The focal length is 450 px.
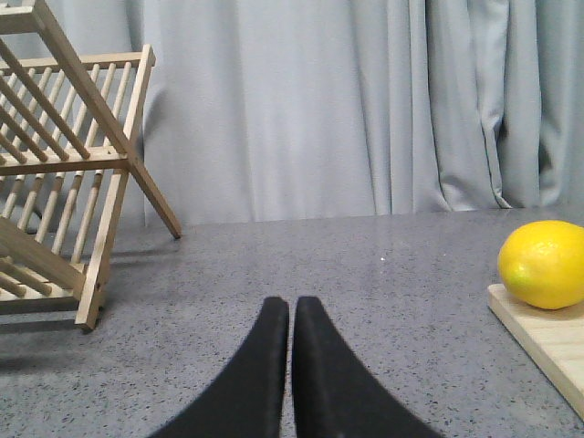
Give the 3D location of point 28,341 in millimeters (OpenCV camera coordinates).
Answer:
(-228, 122, 392)

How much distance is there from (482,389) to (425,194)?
1.461ft

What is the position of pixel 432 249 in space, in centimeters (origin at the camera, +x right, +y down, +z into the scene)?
(16.9, 5.9, 54.7)

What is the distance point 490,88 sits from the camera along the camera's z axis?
64.9 centimetres

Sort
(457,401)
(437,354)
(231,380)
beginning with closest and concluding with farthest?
(231,380), (457,401), (437,354)

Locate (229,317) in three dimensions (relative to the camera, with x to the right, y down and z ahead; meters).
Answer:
(-0.057, 0.106, 0.410)

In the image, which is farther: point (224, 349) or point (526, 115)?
point (526, 115)

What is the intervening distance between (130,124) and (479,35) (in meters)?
0.49

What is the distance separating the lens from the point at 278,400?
0.236 ft

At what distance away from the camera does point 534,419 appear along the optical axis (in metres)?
0.26

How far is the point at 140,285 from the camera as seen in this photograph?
1.643 feet

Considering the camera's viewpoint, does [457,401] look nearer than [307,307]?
No

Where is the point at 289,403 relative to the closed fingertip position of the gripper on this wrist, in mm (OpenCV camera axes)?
(-1, 95, 170)

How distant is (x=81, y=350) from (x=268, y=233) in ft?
1.08

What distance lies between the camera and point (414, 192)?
2.316 feet

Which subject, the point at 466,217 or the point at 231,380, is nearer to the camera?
the point at 231,380

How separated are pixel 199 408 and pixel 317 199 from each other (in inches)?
25.96

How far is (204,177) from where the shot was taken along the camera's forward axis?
2.355 ft

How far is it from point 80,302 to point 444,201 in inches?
21.28

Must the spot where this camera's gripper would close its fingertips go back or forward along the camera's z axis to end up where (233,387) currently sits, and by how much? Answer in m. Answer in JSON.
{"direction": "back", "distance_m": 0.043}

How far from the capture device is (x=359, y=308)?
0.41 meters

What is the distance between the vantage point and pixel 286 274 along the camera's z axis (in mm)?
502

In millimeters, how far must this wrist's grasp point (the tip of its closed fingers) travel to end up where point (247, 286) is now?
369

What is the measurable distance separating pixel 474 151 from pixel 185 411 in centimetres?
68.5

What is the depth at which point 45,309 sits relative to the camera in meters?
0.45

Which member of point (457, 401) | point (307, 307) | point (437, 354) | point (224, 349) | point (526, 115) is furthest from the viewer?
point (526, 115)

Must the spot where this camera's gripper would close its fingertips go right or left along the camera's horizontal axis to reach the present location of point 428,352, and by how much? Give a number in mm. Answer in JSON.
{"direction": "right", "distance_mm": 100}
